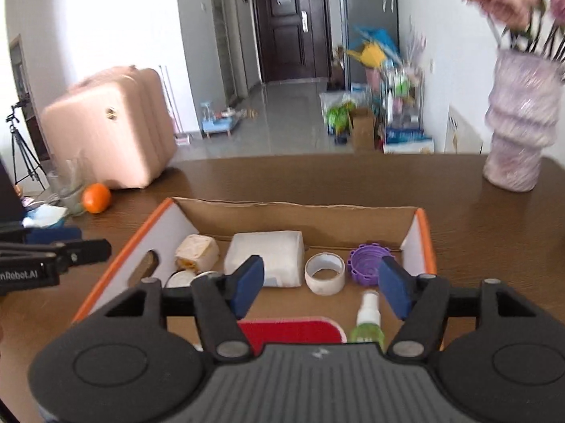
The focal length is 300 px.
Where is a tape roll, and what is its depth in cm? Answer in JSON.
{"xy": [324, 261], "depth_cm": 33.0}
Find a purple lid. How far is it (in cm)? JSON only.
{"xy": [364, 261], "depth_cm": 32.5}
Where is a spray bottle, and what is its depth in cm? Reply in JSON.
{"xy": [368, 317], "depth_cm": 25.8}
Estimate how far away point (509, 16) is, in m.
0.223
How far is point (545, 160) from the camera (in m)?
0.539
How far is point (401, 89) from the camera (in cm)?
179.2
